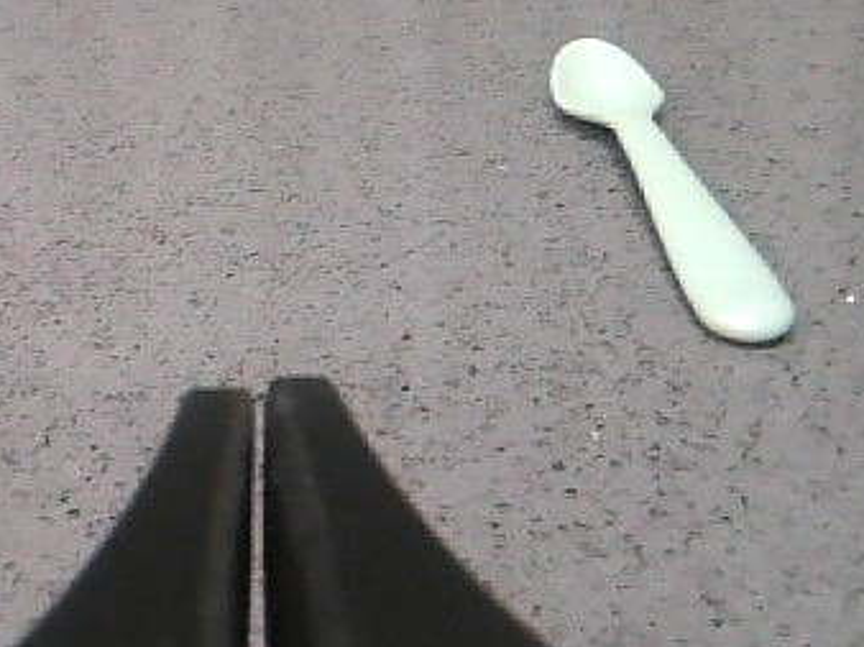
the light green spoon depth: 306 millimeters
